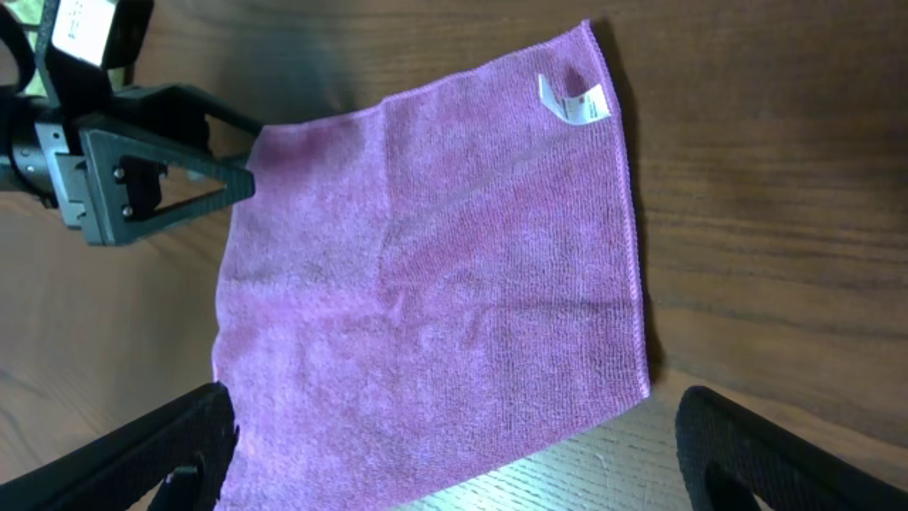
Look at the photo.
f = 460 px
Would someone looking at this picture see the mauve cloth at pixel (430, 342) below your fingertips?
no
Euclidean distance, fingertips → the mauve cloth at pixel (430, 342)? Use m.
0.160 metres
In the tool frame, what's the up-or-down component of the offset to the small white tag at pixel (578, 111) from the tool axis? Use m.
0.041 metres up
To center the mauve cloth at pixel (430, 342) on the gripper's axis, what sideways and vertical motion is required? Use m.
0.011 metres left and 0.079 metres down
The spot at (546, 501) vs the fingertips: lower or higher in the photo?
lower
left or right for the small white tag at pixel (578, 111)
right
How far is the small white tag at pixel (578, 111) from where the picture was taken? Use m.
0.225 metres
